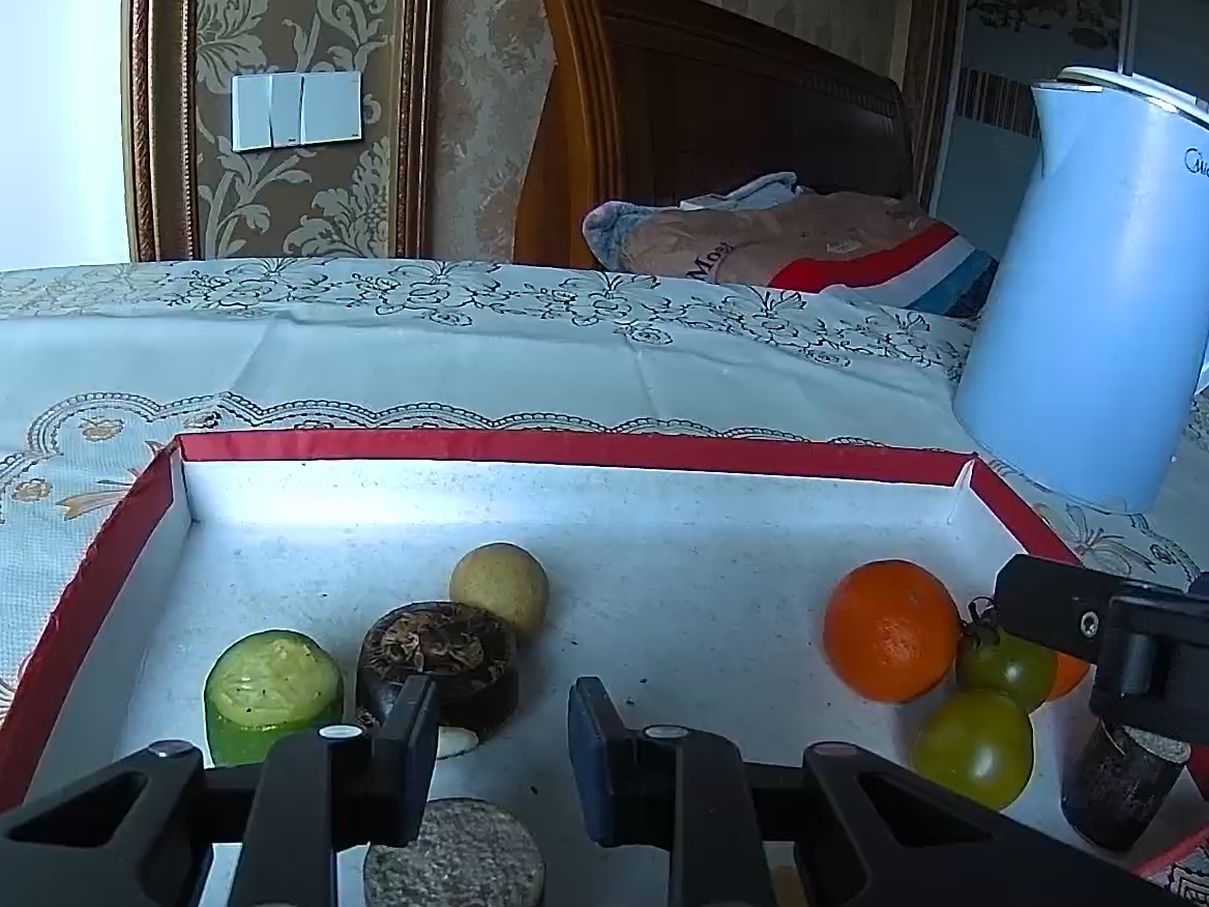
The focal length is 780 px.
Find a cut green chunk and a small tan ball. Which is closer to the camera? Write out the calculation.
Cut green chunk: pixel (272, 691), depth ≈ 16.3 cm
Small tan ball: pixel (500, 586), depth ≈ 21.0 cm
Depths: 16.3 < 21.0
Answer: cut green chunk
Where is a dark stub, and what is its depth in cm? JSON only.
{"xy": [1121, 778], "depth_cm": 15.3}
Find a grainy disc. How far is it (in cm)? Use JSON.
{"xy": [455, 856], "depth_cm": 12.7}
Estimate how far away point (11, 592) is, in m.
0.22
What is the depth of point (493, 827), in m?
0.13
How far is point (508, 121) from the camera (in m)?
1.09
